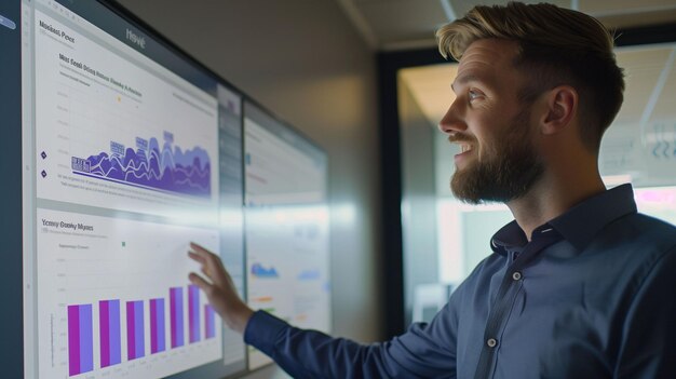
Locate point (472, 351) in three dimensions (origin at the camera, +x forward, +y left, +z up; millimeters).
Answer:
(1369, -254, -306)

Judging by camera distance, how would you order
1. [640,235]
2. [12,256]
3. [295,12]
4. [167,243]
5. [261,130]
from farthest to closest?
[295,12] > [261,130] > [167,243] > [640,235] > [12,256]

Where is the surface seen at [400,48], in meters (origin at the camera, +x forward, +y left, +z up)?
(3.78, -0.32, 0.74)

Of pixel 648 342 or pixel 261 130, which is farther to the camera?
pixel 261 130

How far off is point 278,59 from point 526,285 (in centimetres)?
121

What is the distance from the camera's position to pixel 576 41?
1414 millimetres

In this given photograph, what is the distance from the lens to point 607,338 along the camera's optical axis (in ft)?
3.74

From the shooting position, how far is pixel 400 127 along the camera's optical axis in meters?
3.77

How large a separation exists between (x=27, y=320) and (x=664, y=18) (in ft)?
10.5

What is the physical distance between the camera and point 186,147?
1561 millimetres

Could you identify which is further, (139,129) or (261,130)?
(261,130)

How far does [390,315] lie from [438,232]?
0.49 meters

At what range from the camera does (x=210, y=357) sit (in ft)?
5.39

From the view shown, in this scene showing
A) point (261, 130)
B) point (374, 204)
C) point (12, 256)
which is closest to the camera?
point (12, 256)

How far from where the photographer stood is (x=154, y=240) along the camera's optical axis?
4.67 feet

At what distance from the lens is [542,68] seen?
1431mm

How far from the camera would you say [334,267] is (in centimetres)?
276

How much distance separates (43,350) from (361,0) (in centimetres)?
240

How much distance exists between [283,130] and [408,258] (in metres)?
1.70

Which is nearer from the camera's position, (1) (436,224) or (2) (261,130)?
(2) (261,130)

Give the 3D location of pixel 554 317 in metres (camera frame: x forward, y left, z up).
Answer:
(1.21, -0.36, -0.21)

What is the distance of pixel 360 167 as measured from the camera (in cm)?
332

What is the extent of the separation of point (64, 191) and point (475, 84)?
805 mm
